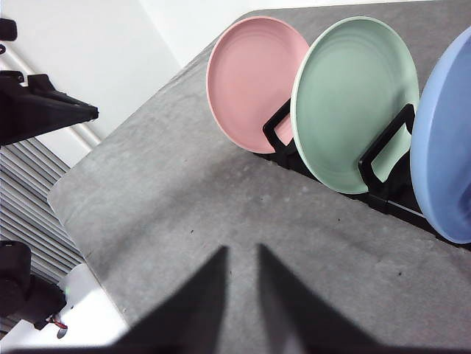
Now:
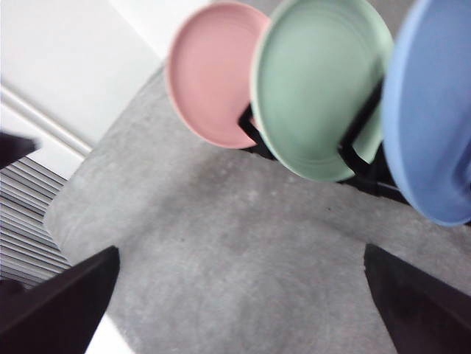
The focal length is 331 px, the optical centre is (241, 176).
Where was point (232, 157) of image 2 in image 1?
[249, 162]
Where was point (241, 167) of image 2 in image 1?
[256, 171]
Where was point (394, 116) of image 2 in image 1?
[425, 135]
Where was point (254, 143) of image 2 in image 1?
[273, 151]
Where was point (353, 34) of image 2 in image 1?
[384, 65]
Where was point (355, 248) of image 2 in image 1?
[360, 258]
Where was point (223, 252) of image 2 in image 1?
[231, 247]
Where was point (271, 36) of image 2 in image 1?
[315, 54]
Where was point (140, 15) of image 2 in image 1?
[168, 19]
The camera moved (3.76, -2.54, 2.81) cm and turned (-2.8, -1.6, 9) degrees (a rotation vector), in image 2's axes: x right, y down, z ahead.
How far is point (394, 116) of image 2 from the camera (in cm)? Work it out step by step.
Match in image 1: (425, 135)
Lens distortion: small
Without the rotation = (425, 135) rotated by (2.8, 1.6, -9) degrees = (429, 88)
Shift in x = 429 - 394 = 35 px
Pixels from centre = 429 - 241 = 188 px
Depth = (focal length · move right - pixels from centre · move ahead) / shift = (331 · 3.76 - 188 · 2.81) / 35 = (1244.56 - 528.28) / 35 = 716.28 / 35 = 20.5 cm
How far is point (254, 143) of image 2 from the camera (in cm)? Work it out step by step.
Match in image 1: (273, 151)
Lens distortion: small
Without the rotation = (273, 151) rotated by (2.8, 1.6, -9) degrees = (277, 129)
Shift in x = 277 - 254 = 23 px
Pixels from centre = 277 - 241 = 36 px
Depth = (focal length · move right - pixels from centre · move ahead) / shift = (331 · 3.76 - 36 · 2.81) / 23 = (1244.56 - 101.16) / 23 = 1143.4 / 23 = 49.7 cm
